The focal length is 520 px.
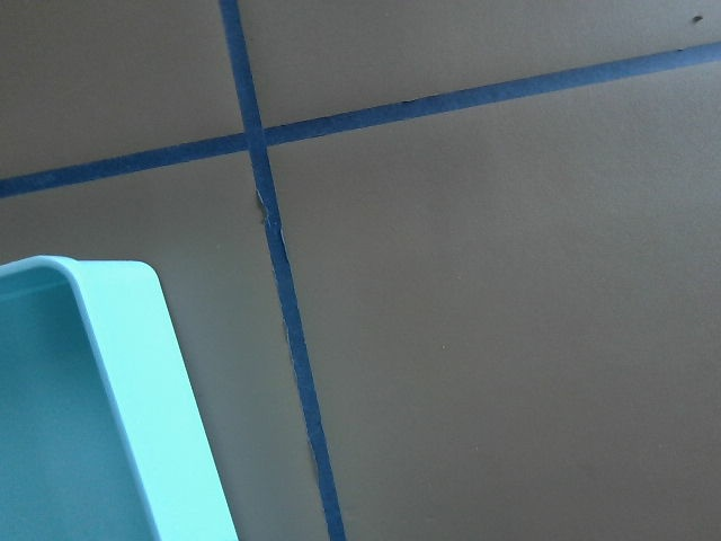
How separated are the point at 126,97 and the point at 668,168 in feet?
1.034

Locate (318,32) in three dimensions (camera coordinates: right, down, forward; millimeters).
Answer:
(-25, -133, 293)

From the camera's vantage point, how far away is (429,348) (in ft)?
1.022

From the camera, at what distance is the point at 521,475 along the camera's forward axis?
1.050 ft

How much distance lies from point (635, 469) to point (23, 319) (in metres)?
0.377

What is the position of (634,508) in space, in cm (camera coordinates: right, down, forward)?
(17.0, 15.0, 32.4)

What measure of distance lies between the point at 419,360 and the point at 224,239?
0.135m

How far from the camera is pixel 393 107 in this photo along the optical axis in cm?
29.8

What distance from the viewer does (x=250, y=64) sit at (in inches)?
11.56

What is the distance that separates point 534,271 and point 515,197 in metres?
0.045

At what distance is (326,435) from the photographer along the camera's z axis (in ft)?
1.031

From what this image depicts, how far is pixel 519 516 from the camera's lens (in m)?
0.322

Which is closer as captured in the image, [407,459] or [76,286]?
[76,286]

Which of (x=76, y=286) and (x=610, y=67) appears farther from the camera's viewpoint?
(x=610, y=67)

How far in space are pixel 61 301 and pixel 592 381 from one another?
0.316 m

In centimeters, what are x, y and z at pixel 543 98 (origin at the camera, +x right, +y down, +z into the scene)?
(10.5, -9.8, 30.0)

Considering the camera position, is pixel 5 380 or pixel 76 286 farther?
pixel 5 380

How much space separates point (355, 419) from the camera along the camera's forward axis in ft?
1.030

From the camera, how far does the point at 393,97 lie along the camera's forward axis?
29.7 centimetres

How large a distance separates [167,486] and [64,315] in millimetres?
132

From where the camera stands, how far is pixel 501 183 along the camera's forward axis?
0.996 ft
